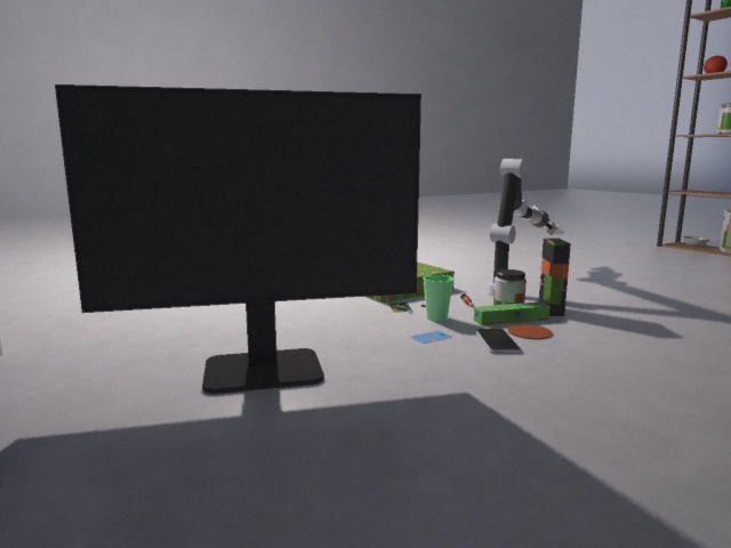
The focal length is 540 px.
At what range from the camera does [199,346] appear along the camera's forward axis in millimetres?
1179

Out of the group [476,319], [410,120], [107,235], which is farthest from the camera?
[476,319]

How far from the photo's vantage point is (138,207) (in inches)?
36.51

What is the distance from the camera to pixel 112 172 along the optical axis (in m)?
0.907

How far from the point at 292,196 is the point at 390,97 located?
0.831 ft

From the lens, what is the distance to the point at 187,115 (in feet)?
2.998

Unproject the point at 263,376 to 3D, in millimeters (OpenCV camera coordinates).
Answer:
(-189, 189, 999)

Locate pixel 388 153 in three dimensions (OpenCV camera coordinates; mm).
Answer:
(44, -224, 1006)

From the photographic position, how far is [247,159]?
95.1 centimetres

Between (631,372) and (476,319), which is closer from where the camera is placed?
(631,372)

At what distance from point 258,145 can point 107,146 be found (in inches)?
9.69

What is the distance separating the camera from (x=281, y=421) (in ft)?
2.788

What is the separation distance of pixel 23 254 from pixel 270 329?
68.67 inches

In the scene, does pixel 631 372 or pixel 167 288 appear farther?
pixel 631 372

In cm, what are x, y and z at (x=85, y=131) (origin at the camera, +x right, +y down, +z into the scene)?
(-45.9, -23.3, 88.4)

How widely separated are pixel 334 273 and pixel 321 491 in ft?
1.472

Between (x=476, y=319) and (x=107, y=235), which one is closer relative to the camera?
(x=107, y=235)

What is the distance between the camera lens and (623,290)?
166.3cm

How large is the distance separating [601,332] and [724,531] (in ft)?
2.299

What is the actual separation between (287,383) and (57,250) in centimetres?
182.4

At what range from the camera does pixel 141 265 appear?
0.949 m

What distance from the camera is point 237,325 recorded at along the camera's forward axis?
4.328 ft

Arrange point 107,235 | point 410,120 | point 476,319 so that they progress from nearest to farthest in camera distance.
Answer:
point 107,235 → point 410,120 → point 476,319
